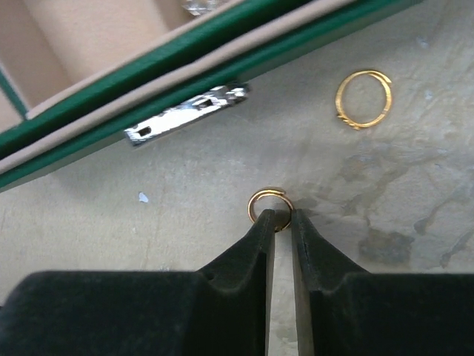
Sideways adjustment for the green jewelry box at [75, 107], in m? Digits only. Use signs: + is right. -0.054
